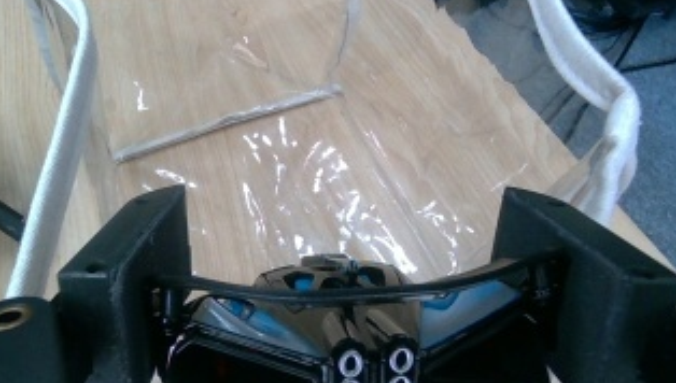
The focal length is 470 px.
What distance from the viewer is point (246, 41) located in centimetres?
44.6

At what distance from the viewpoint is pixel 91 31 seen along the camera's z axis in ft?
0.456

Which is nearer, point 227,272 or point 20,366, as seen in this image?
point 20,366

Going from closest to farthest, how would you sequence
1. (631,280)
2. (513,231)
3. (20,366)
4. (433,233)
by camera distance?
1. (20,366)
2. (631,280)
3. (513,231)
4. (433,233)

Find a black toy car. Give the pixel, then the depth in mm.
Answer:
(339, 371), 71 mm

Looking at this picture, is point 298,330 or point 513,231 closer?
point 298,330

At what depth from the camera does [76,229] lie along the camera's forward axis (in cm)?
32.2

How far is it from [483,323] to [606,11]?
5.508ft

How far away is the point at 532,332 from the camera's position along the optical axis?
8.7 centimetres

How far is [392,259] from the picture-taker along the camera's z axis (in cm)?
32.9

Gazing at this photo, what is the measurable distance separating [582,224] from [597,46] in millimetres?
1606

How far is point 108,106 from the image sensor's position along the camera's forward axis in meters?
0.389

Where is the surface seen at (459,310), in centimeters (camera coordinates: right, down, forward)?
(2.0, 2.0, 8.2)

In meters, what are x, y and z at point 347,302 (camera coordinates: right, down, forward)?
(0.001, 0.018, 0.077)

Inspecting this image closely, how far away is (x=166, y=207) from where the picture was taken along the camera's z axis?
8.9cm

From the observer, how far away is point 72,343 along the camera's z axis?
6.6 cm

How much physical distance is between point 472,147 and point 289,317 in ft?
1.111

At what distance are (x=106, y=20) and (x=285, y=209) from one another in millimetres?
291
